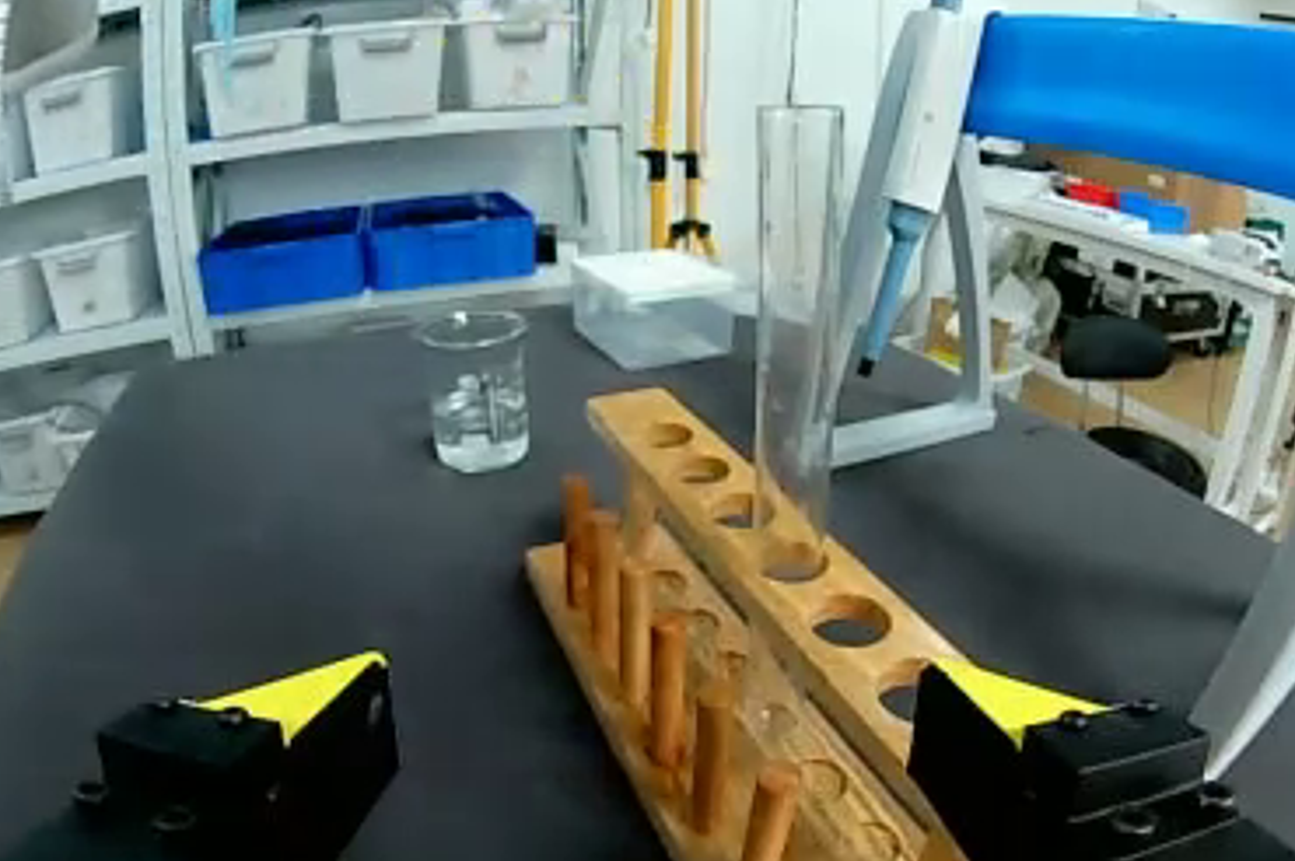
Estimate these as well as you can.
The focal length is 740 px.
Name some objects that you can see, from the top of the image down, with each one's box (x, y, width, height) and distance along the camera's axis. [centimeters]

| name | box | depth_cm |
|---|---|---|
| white plastic bin | [458, 14, 116, 94] | 160.2 |
| white plastic bin | [326, 18, 122, 104] | 148.0 |
| white plastic bin | [196, 28, 119, 108] | 139.5 |
| white plastic bin | [24, 66, 120, 109] | 128.1 |
| blue plastic bin | [368, 192, 168, 98] | 169.5 |
| blue plastic bin | [200, 206, 168, 109] | 158.4 |
| white plastic bin | [35, 228, 119, 104] | 145.8 |
| glass beaker | [416, 312, 112, 160] | 40.1 |

